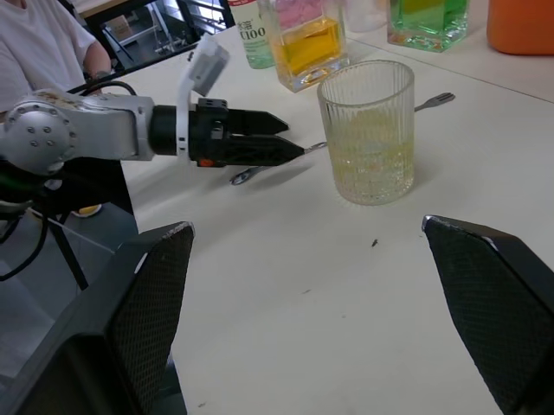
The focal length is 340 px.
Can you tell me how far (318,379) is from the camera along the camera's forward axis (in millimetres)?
197

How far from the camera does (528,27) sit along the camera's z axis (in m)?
0.35

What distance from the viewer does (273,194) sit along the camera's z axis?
32.4 cm

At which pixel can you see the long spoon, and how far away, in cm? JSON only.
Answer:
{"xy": [319, 146], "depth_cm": 35.8}

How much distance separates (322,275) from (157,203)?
0.20 meters

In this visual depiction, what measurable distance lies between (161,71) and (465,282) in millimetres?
701

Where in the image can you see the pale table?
(486, 156)

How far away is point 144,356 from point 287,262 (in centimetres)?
20.0

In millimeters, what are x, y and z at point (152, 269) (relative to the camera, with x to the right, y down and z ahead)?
(-27, 14, 73)

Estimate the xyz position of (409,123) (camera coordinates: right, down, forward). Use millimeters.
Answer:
(98, -60, 246)

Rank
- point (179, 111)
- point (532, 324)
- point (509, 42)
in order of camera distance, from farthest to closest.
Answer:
point (509, 42) → point (179, 111) → point (532, 324)

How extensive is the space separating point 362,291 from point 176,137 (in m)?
0.20

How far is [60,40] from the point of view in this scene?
987 mm

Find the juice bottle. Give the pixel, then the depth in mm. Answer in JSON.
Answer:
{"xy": [250, 29], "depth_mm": 508}

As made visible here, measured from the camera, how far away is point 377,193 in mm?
274

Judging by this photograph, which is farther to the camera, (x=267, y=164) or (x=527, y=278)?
(x=267, y=164)

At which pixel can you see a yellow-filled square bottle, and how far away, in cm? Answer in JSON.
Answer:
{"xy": [306, 39], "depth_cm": 42.6}

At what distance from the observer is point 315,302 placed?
9.21 inches

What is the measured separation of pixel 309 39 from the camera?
0.43 meters

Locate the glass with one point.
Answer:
[370,130]

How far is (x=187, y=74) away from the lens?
0.29 m

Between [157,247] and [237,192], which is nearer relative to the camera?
[157,247]
